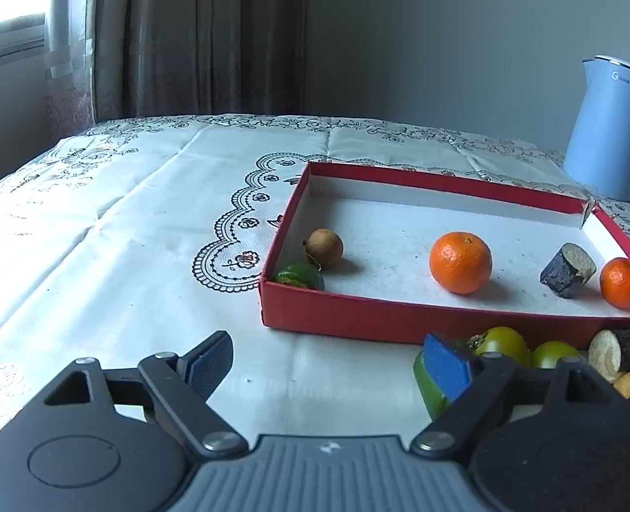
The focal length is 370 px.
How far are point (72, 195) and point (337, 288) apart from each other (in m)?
0.32

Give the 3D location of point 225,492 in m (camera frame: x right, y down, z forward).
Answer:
(-0.015, 0.038, 0.048)

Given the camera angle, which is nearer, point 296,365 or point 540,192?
point 296,365

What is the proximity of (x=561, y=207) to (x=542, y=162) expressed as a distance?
277mm

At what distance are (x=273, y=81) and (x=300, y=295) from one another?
1.21 metres

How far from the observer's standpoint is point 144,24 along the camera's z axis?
613mm

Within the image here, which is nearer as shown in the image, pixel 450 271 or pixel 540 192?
pixel 450 271

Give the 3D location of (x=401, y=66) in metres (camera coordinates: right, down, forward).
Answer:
(0.290, -0.647, 1.107)

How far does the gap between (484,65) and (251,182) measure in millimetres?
1021

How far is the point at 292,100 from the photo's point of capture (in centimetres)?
132.0

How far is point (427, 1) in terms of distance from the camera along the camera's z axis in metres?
0.95

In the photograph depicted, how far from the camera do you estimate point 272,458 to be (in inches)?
2.25

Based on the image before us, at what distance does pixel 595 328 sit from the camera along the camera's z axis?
6.81 inches

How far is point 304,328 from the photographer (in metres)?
0.20

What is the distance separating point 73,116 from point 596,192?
1039 millimetres

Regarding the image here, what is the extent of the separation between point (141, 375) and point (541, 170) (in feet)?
2.02

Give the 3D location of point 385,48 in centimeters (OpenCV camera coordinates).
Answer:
(23.8, -71.2, 109.5)

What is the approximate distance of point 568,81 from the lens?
2.822 ft

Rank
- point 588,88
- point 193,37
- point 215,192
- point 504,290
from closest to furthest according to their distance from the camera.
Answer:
1. point 504,290
2. point 215,192
3. point 588,88
4. point 193,37

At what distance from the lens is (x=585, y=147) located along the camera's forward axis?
0.46 meters

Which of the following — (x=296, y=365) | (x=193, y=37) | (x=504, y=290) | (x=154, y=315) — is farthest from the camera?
(x=193, y=37)

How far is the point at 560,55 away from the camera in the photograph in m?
0.83

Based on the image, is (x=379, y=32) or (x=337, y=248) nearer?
(x=337, y=248)
